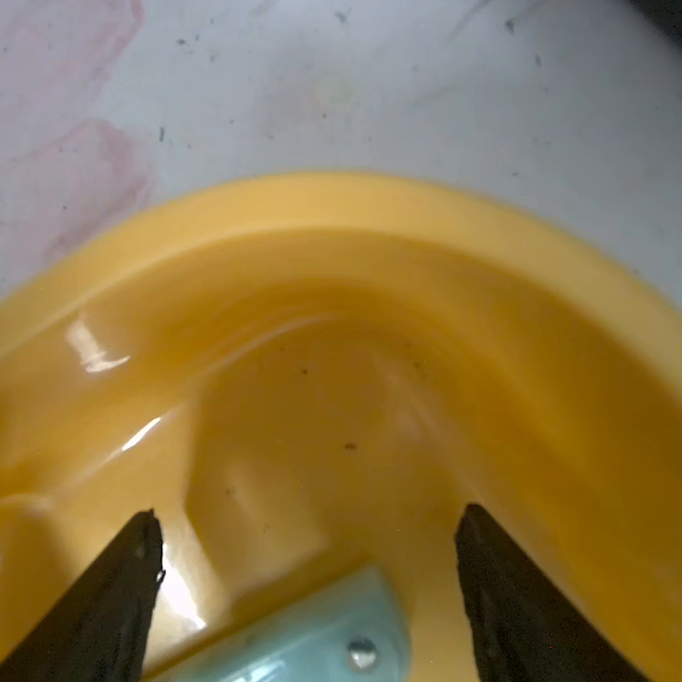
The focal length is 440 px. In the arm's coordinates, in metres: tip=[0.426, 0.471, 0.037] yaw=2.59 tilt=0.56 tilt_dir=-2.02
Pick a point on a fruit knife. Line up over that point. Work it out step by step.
Fruit knife: pixel (294, 648)
Going straight down, the gripper lands at: (308, 514)
Offset right in the image ≈ -0.003 m
Offset up in the image ≈ -0.026 m
Image right, in the arm's axes = (cos(yaw), sin(yaw)) = (cos(2.59), sin(2.59)) = (-0.852, 0.524)
Image up, in the arm's axes = (-sin(yaw), cos(yaw)) = (-0.524, -0.852)
Move = offset right × image right + offset up × image up = -0.003 × (-0.852, 0.524) + (-0.026) × (-0.524, -0.852) = (0.016, 0.021) m
Goal = tip + move = (0.426, 0.471) + (0.016, 0.021) = (0.442, 0.492) m
Distance to move = √(0.016² + 0.021²) = 0.026 m
Already lined up (within 0.02 m)? 0.026 ≥ 0.02, so no
